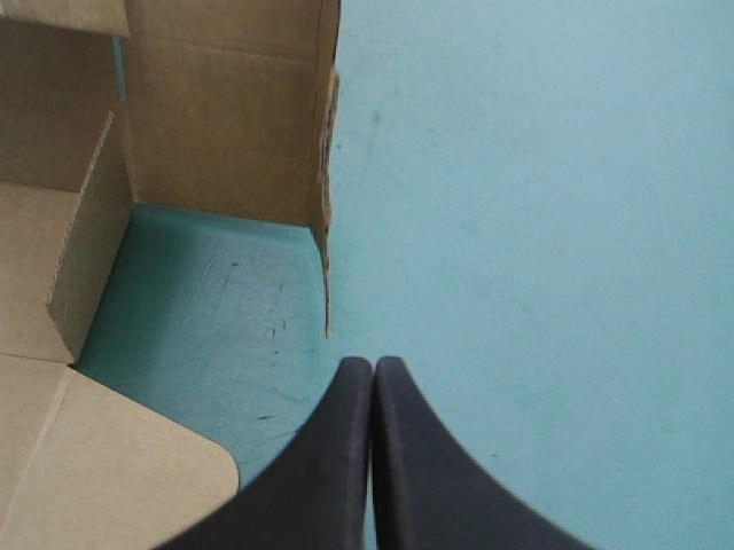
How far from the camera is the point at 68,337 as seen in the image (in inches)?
10.73

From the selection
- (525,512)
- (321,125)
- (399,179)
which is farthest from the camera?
(399,179)

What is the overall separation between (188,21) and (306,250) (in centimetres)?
14.0

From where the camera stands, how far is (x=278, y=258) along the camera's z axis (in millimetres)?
329

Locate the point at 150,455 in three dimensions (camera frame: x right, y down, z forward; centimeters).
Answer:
(-10.2, 9.9, 27.2)

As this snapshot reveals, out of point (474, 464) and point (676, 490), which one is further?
point (676, 490)

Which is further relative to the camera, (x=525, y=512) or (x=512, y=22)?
(x=512, y=22)

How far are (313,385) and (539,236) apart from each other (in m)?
0.169

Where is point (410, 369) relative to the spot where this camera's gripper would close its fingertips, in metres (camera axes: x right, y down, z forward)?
(0.023, 0.034, 0.185)

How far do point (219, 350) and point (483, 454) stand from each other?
0.482 feet

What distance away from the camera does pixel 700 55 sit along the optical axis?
45.2 centimetres

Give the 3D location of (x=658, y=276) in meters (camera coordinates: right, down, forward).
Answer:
(0.181, 0.018, 0.352)

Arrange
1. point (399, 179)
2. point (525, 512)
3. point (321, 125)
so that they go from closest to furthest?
1. point (525, 512)
2. point (321, 125)
3. point (399, 179)

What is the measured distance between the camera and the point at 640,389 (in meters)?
0.317

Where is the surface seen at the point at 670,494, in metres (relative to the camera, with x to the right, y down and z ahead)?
(0.156, 0.126, 0.293)

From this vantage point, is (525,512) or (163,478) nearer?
(525,512)

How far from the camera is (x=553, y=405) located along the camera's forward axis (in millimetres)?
307

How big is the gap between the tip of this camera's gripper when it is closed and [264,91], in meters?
0.182

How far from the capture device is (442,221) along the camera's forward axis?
0.354 metres

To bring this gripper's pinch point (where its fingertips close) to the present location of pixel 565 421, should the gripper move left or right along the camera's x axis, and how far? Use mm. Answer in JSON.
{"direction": "right", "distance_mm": 105}

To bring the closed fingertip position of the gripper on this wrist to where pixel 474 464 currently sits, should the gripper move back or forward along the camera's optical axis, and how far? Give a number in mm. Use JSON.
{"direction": "back", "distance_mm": 42}

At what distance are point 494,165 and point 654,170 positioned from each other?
0.112 meters

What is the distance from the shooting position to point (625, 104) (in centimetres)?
41.8

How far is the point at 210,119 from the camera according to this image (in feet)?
0.918

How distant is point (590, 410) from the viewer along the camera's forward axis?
308mm

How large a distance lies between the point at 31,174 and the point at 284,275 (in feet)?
0.508

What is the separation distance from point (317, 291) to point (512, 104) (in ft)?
0.667
